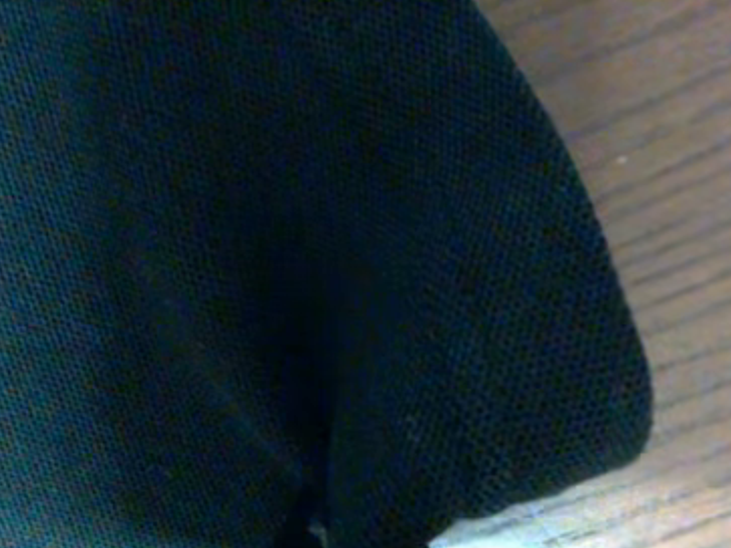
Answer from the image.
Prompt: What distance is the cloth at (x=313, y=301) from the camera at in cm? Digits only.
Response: 8.6

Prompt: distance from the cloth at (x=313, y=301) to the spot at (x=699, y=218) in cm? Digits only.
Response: 5.3

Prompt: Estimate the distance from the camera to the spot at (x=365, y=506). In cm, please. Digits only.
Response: 8.3

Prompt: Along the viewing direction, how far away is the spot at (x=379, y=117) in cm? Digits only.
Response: 7.8

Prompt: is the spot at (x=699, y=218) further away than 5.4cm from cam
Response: yep

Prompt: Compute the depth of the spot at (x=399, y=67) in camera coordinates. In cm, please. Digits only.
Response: 7.6

